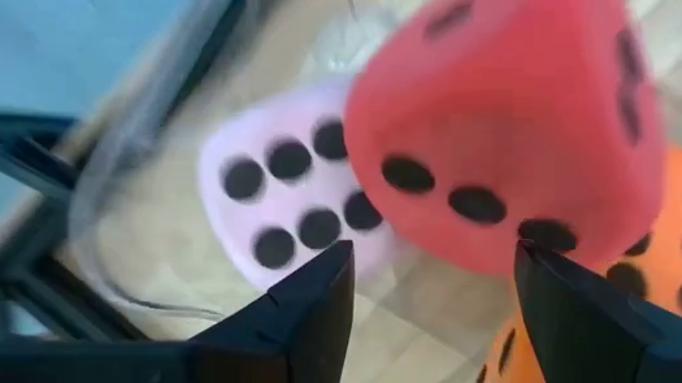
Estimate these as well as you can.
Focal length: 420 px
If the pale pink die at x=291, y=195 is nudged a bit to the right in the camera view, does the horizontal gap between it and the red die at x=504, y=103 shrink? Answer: yes
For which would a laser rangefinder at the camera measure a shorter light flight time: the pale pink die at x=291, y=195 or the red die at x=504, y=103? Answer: the red die
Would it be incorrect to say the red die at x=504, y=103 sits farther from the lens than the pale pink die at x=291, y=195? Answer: yes
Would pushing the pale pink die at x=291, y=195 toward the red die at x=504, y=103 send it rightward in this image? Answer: yes
